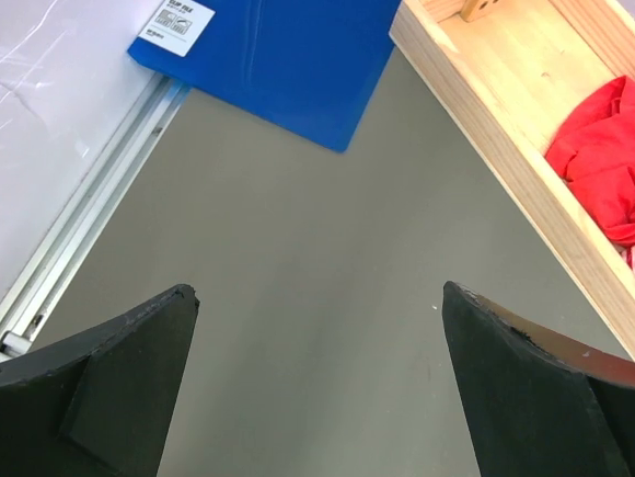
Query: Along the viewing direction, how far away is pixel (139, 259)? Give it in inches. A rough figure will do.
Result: 15
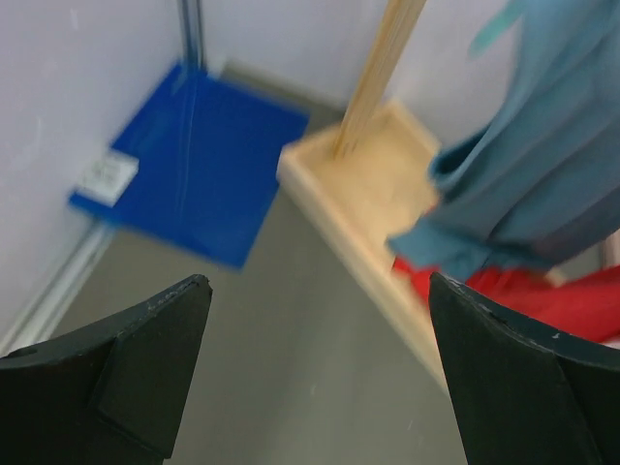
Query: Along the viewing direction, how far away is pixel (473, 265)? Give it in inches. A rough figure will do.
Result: 21
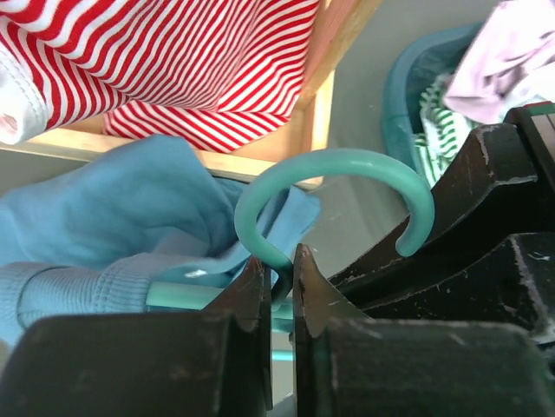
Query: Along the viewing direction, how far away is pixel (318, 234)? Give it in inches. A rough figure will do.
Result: 15
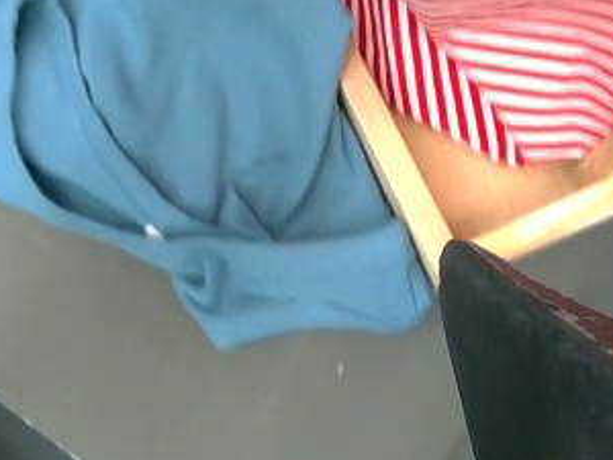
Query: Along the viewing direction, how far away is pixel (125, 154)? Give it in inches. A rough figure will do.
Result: 18
